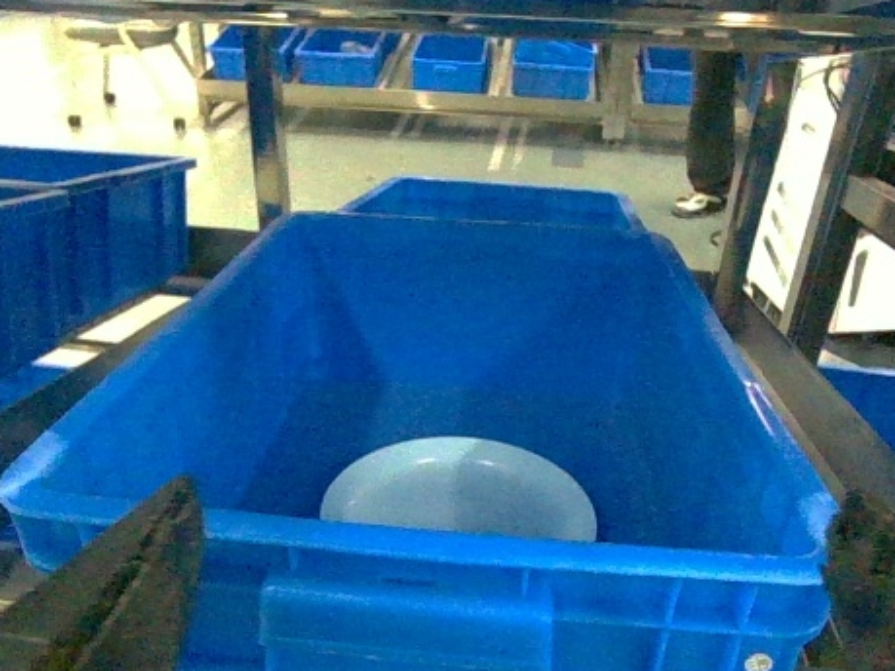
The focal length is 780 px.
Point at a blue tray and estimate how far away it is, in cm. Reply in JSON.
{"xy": [412, 656], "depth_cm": 27.5}
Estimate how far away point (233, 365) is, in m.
0.524
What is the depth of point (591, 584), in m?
0.266
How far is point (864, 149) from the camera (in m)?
0.885
